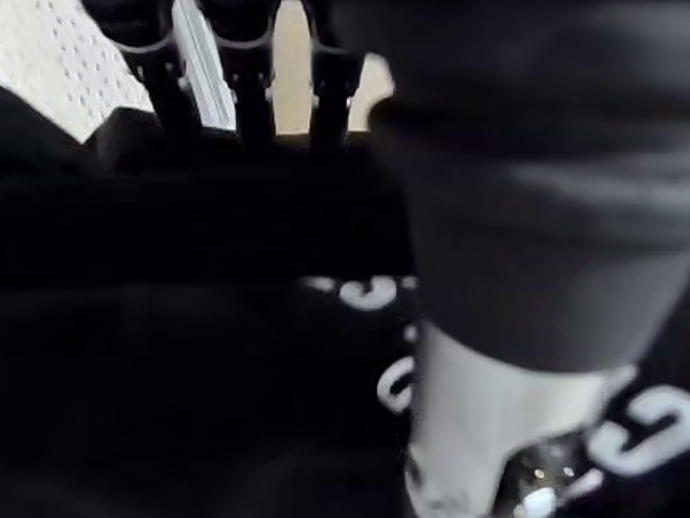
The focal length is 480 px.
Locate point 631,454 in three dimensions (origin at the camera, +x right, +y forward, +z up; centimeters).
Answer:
(6.9, 12.6, -4.7)

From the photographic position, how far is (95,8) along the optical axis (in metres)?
0.097

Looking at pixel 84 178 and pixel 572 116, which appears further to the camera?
pixel 84 178

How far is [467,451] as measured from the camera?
0.075m

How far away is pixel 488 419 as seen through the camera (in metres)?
0.070

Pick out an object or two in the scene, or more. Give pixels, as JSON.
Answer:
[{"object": "mesh basket wall", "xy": [20, 5]}, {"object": "black cloth", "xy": [101, 374]}]

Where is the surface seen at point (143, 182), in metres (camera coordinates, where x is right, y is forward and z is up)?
(-0.049, 0.114, 0.019)

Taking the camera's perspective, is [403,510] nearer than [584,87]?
No

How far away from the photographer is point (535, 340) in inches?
2.49

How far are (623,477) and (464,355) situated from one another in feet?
0.287

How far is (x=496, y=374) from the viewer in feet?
0.219

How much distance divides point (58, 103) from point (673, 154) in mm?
356

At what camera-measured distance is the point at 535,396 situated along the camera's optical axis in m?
0.067

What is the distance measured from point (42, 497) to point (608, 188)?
16.1 centimetres

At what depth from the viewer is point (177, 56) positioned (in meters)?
0.129

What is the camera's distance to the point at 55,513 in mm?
139

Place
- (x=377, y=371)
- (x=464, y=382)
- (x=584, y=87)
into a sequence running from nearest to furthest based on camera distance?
(x=584, y=87) < (x=464, y=382) < (x=377, y=371)

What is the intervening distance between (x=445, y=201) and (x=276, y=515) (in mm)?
102
